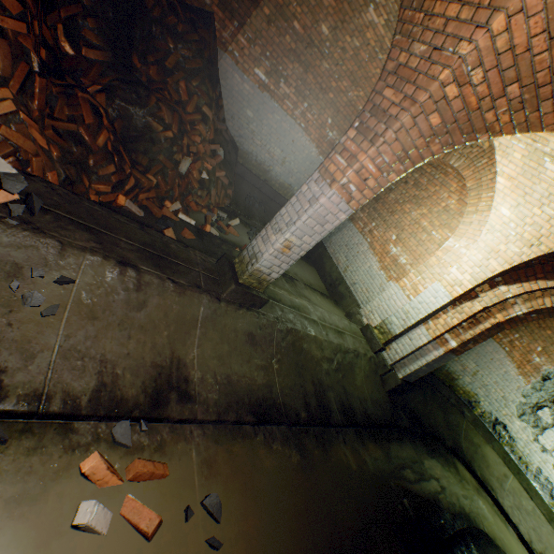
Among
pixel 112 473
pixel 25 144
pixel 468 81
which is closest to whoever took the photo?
pixel 112 473

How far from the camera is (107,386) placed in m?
2.38

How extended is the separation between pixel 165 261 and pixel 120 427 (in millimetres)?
1719

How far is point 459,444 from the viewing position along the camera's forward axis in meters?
7.51

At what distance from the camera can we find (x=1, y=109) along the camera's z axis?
2.53m

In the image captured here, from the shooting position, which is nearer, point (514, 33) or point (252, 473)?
point (514, 33)

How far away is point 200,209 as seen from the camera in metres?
6.02

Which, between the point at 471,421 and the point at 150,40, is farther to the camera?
the point at 471,421

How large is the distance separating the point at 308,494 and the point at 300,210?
10.4 ft

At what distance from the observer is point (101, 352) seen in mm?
2496

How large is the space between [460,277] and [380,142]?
4.02 meters

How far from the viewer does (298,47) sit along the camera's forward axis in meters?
6.34

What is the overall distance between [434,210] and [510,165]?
7.22ft

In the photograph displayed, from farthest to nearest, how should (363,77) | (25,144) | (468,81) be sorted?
(363,77), (25,144), (468,81)

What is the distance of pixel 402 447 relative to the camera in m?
5.58

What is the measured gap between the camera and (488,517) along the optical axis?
20.6 feet

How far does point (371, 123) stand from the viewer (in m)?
3.01

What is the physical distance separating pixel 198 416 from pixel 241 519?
940 millimetres

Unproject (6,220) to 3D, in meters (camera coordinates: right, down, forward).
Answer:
(-2.11, -0.44, 2.31)

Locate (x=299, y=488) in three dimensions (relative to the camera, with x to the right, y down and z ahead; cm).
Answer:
(25, 233, 326)

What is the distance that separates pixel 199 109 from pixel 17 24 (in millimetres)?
3084

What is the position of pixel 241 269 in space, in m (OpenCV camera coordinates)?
(-0.45, -0.10, 3.84)

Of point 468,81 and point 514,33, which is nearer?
point 514,33
